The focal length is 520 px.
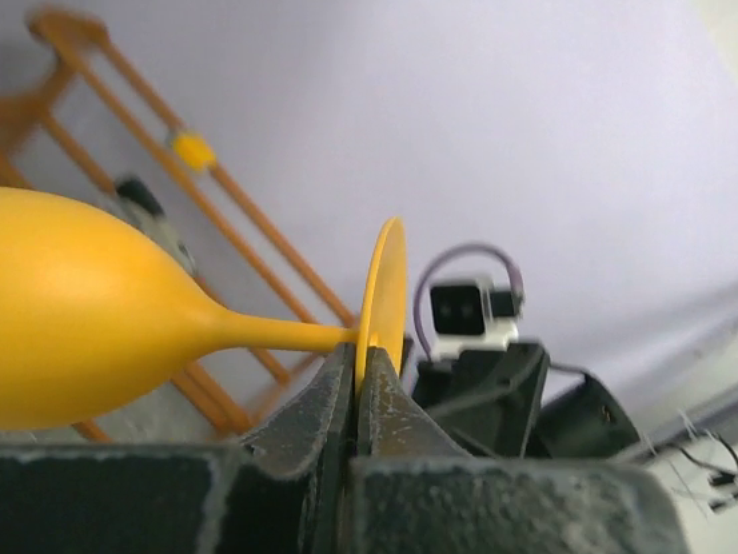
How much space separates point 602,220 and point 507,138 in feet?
0.61

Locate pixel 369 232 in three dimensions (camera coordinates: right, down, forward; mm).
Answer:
(1, -65, 777)

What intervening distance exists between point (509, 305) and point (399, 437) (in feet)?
0.95

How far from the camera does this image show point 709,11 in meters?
0.67

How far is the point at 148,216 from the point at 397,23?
1.339 ft

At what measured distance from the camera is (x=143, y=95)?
2.139 ft

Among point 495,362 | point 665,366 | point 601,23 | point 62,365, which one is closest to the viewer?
point 62,365

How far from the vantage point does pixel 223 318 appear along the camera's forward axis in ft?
0.54

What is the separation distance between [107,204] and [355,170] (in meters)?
0.33

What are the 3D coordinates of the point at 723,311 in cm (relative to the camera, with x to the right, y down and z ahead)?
(54.8, 5.3, 78.1)

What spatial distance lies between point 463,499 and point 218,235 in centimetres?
81.6

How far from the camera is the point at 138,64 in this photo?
766 mm

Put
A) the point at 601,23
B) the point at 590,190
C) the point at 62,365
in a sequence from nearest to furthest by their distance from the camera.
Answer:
the point at 62,365 < the point at 601,23 < the point at 590,190

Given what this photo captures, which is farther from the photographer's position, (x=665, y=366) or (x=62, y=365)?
(x=665, y=366)

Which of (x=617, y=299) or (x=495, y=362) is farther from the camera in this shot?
(x=617, y=299)

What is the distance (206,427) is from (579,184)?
650 millimetres

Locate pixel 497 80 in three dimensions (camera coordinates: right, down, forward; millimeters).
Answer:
(174, -266, 709)

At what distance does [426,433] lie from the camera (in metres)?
0.09

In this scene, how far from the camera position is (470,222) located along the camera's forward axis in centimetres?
76.4

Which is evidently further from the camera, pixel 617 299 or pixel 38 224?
pixel 617 299

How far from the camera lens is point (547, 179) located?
742 millimetres

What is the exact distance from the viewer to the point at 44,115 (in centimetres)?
68.7

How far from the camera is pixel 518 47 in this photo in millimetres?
696
